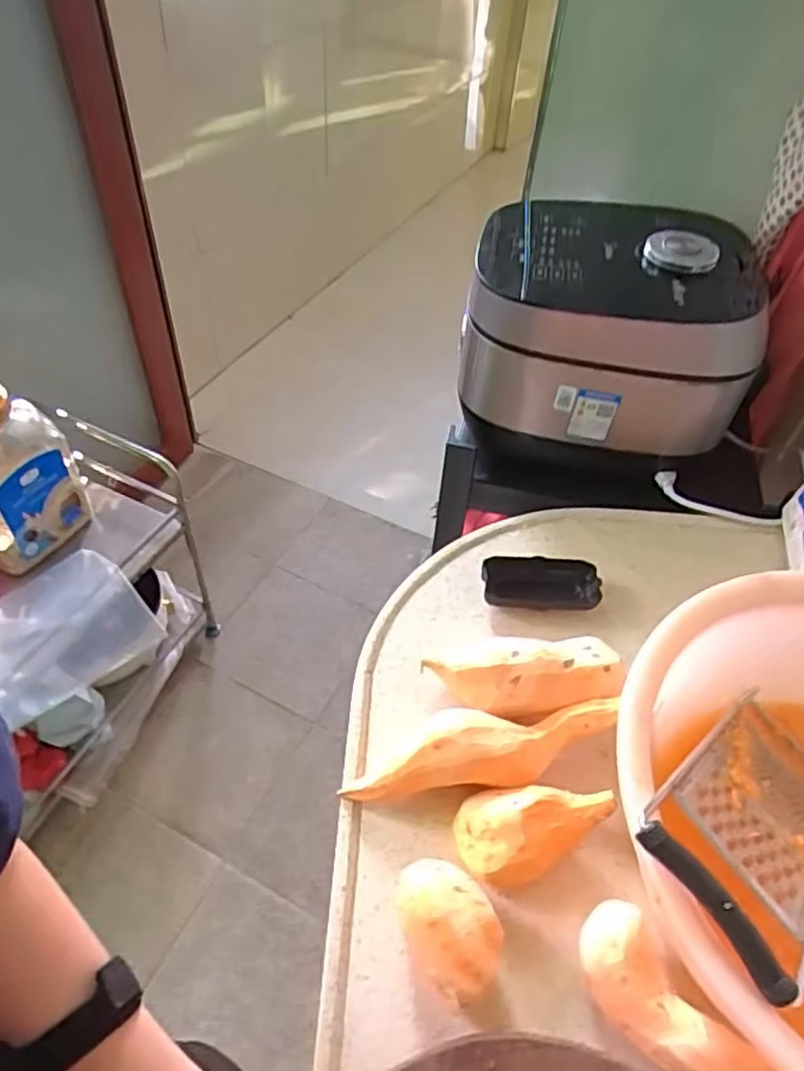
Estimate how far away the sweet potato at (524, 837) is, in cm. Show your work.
Opposite edges: (452, 828), (616, 807)
Real size: about 12.0 cm
Size in pixels = sqrt((616 - 452)^2 + (828 - 807)^2) = 165 px
Focal length: about 690 px
Depth = focal length * real size / size in pixels = 690 * 12.0 / 165 = 50.2 cm
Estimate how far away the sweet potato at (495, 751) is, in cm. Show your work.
Opposite edges: (338, 793), (617, 701)
Real size: about 22.6 cm
Size in pixels = sqrt((617 - 338)^2 + (793 - 701)^2) = 294 px
Depth = focal length * real size / size in pixels = 690 * 22.6 / 294 = 53.0 cm
